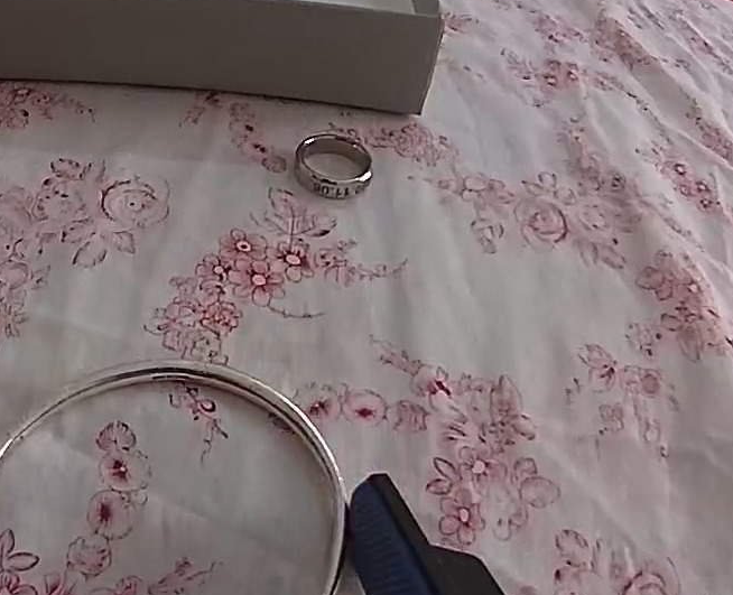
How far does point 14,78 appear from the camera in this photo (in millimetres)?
188

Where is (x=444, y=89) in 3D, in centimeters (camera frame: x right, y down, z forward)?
(2.9, -7.0, 23.1)

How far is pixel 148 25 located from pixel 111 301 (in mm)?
87

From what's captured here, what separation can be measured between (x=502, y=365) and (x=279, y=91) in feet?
0.344

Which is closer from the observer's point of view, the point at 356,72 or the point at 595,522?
the point at 595,522

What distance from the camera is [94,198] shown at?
0.163 m

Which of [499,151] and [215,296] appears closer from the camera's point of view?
[215,296]

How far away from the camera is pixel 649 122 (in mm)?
250

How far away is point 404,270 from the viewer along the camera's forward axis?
169mm

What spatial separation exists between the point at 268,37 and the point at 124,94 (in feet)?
0.157

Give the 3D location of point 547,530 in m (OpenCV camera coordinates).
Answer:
(0.039, 0.046, 0.132)

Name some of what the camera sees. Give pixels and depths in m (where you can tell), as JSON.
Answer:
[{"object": "thin silver bangle", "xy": [154, 542]}, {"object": "cloth-covered table", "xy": [664, 374], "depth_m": 0.166}]

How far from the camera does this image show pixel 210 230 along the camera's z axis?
0.165 metres

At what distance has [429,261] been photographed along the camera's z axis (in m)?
0.173

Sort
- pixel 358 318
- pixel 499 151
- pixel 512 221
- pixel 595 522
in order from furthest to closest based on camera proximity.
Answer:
1. pixel 499 151
2. pixel 512 221
3. pixel 358 318
4. pixel 595 522

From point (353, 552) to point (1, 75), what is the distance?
0.174m

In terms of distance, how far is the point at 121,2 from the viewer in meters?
0.172

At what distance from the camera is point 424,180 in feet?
0.637
